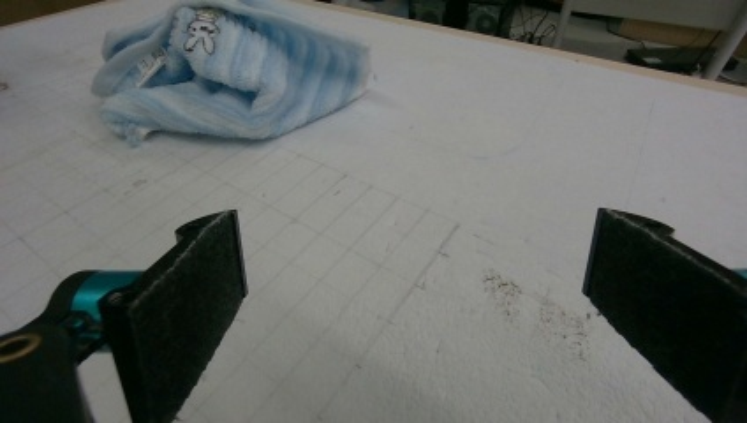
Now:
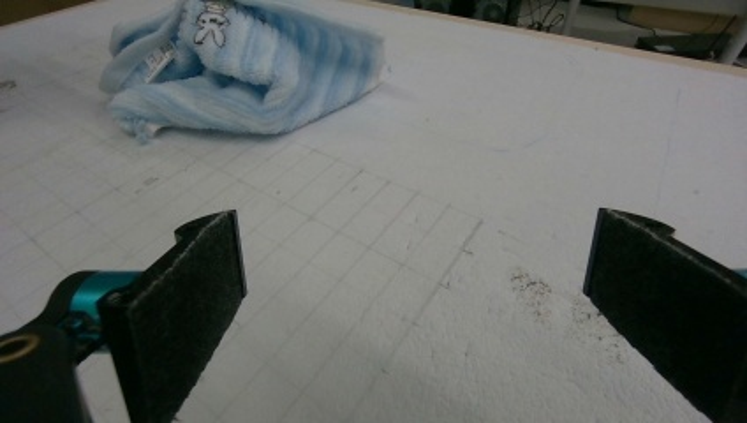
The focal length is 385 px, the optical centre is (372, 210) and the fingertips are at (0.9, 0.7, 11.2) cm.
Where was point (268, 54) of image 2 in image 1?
[257, 61]
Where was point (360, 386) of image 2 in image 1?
[334, 381]
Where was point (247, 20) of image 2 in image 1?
[237, 28]
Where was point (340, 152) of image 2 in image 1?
[326, 157]
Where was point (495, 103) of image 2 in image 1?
[477, 111]
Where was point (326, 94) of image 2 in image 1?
[313, 101]
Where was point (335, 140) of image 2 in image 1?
[321, 145]
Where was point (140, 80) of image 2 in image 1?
[131, 84]
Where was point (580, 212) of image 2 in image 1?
[553, 217]
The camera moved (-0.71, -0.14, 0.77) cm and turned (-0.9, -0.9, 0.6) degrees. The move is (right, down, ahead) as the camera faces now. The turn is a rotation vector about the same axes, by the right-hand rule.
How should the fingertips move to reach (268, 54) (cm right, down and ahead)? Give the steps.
Match in image 1: (257, 61)
Lens distortion: small
With the camera's turn undone = (257, 61) rotated by (0.9, 0.9, -0.6) degrees = (261, 56)
Disparity in x = 261 - 268 = -7 px, too small to triangulate
Estimated depth ≈ 24.5 cm
Right of the camera ≈ -6.7 cm
Down from the camera ≈ -10.1 cm
Offset = (right, down, depth) - fingertips = (-6.7, -10.1, 24.5) - (0.9, 0.7, 11.2) = (-7.6, -10.8, 13.3) cm
Would closing now pinch that exact spot? no
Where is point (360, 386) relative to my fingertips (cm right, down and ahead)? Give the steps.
Match in image 1: (334, 381)
Lens distortion: small
With the camera's turn undone = (334, 381) rotated by (0.9, 0.9, -0.6) degrees = (342, 374)
Disparity in x = 342 - 360 = -18 px
Pixels from centre = 342 - 372 = -30 px
Depth = (focal length * move right - pixels from centre * move ahead) / disparity = (385 * (-0.71) - (-30) * 0.77) / (-18) = (-273.35 - (-23.1)) / (-18) = -250.25 / (-18) = 13.9 cm
Right of the camera = (x - centre x) * depth / focal length = (360 - 372) * 13.9 / 385 = -0.4 cm
Down from the camera = (y - centre y) * depth / focal length = (386 - 210) * 13.9 / 385 = 6.4 cm
Offset = (right, down, depth) - fingertips = (-0.4, 6.4, 13.9) - (0.9, 0.7, 11.2) = (-1.3, 5.7, 2.7) cm
Would closing now pinch that exact spot? no
